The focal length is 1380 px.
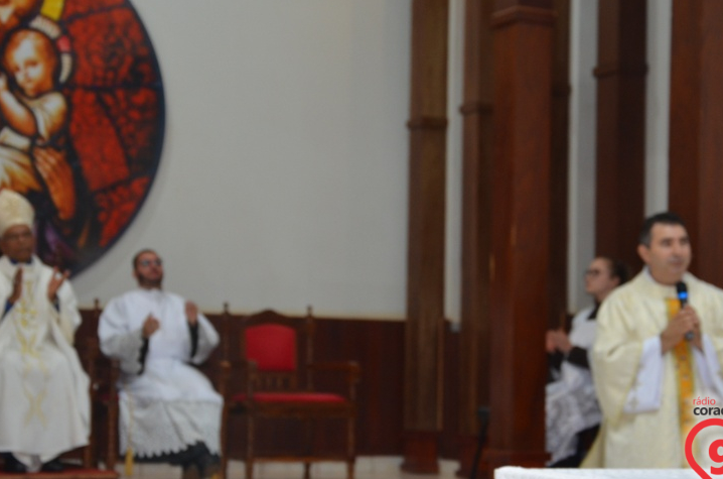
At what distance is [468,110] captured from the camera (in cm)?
954

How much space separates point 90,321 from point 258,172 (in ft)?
5.34

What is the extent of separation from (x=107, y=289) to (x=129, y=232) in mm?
421

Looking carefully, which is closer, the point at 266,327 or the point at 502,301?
the point at 502,301

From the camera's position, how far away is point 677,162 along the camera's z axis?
632 centimetres

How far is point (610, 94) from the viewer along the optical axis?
9.15 metres

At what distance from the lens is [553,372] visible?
8516mm

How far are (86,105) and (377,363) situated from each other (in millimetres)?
2772

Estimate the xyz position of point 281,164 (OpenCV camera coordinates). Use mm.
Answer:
(-572, -533, 9859)

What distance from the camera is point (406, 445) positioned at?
32.5 feet

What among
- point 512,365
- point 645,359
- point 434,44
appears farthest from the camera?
point 434,44

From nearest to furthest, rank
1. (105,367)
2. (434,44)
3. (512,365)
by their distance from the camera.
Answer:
1. (512,365)
2. (105,367)
3. (434,44)

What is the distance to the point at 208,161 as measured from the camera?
31.5 feet

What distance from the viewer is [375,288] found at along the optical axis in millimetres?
10098

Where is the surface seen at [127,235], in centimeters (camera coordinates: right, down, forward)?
(-157, -3, 927)

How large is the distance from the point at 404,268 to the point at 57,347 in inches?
123

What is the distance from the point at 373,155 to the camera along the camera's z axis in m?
10.1

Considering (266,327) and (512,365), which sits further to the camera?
(266,327)

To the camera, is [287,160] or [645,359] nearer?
[645,359]

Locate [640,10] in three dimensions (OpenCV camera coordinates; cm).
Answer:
(185, -152, 916)

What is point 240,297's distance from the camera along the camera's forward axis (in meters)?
9.63

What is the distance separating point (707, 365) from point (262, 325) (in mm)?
3805

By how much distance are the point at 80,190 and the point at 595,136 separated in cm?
348
